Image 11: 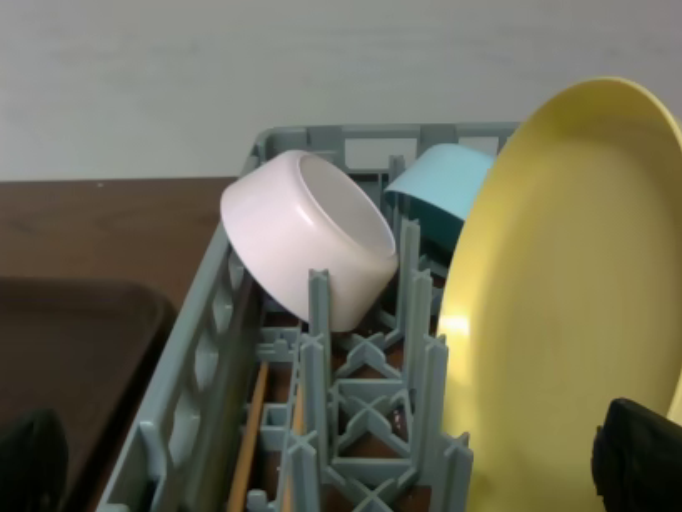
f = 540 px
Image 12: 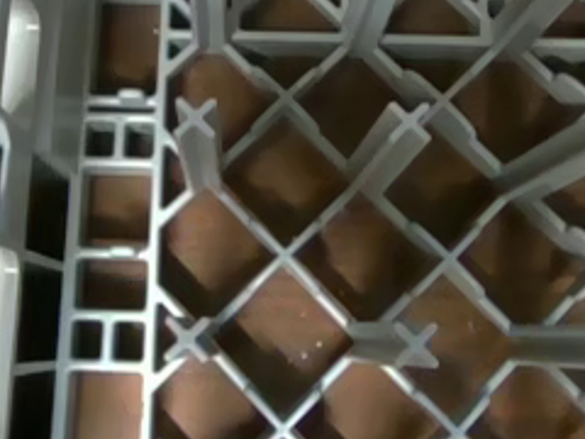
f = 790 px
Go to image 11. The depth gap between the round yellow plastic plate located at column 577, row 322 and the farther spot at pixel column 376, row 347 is four inches.
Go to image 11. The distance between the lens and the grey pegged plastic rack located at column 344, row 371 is thirteen inches.
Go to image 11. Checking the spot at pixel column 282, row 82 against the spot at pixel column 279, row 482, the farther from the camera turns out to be the spot at pixel column 282, row 82.
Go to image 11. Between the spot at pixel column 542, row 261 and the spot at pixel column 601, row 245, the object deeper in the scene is the spot at pixel column 542, row 261.
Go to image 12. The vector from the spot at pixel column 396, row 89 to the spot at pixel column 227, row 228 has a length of three inches.
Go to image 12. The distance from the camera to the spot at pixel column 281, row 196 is eleven inches.
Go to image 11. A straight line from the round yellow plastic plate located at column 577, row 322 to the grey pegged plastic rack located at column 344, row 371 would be six inches long.
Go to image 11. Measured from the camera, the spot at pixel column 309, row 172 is twelve inches away.
